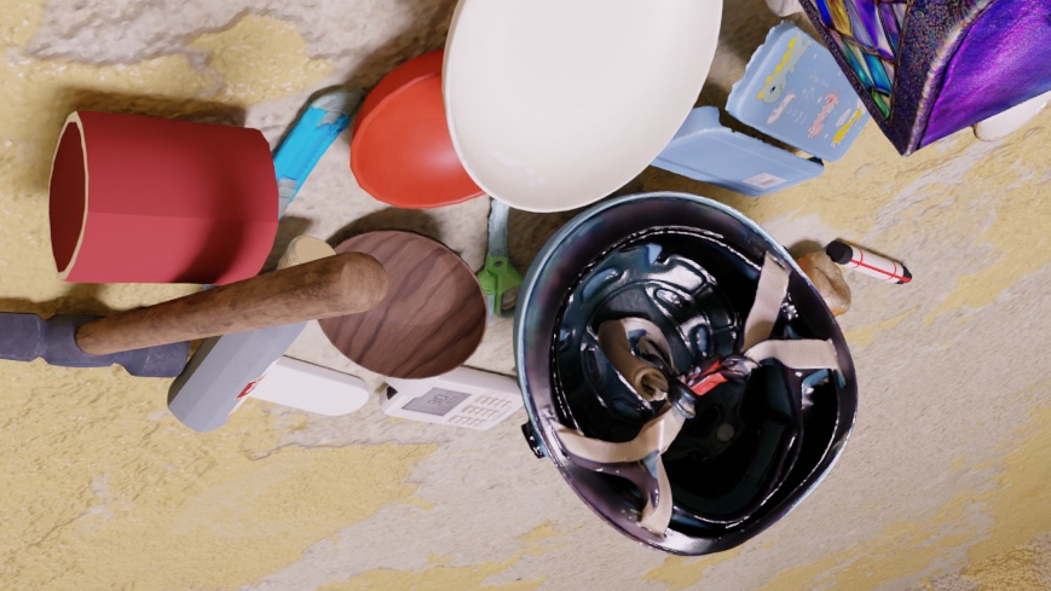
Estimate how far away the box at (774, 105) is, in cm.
72.0
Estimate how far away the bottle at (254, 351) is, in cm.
72.3
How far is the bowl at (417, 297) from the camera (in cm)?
74.9
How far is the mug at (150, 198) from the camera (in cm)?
59.5
